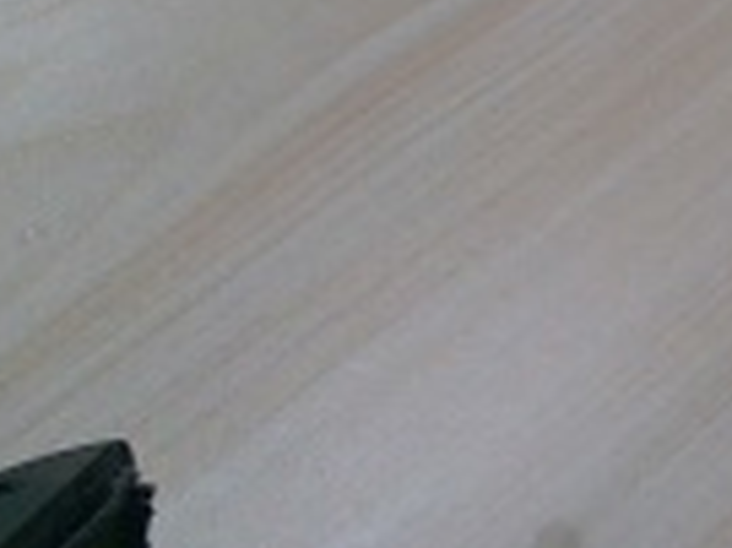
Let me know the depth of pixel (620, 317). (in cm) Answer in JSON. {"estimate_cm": 16.8}
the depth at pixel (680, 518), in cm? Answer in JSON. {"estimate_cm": 15.1}
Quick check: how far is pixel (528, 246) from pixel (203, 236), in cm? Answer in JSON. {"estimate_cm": 4.7}
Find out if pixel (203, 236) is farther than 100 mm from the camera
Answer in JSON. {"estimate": true}
